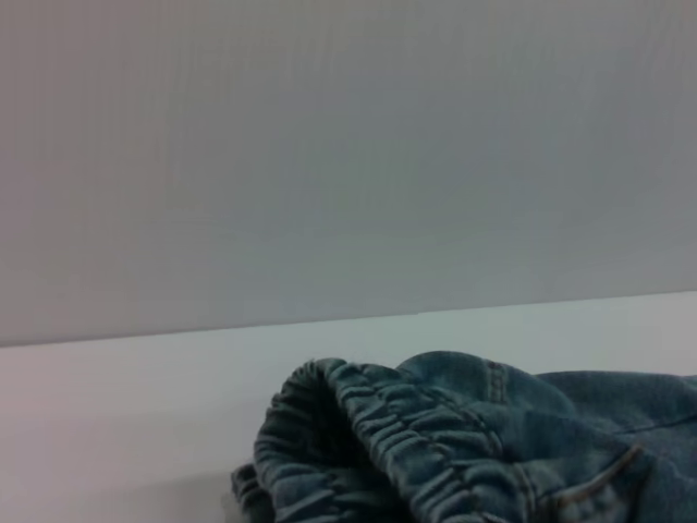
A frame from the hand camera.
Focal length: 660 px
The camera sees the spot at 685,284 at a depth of 47.1 centimeters.
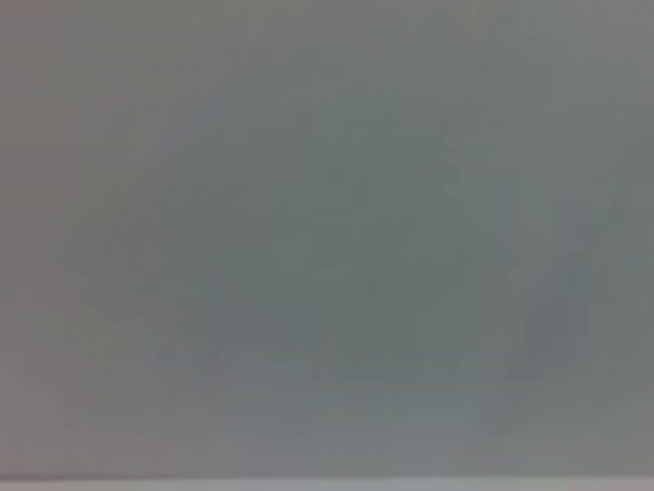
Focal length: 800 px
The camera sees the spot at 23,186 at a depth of 29.0 centimeters.
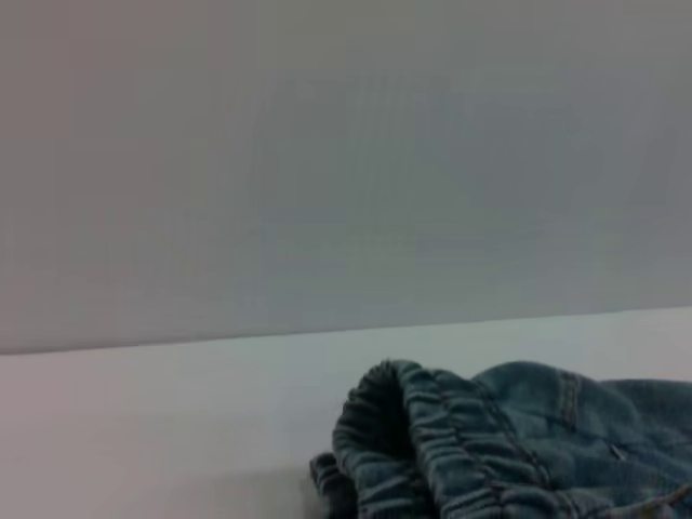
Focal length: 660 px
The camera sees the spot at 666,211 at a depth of 40.5 centimeters.
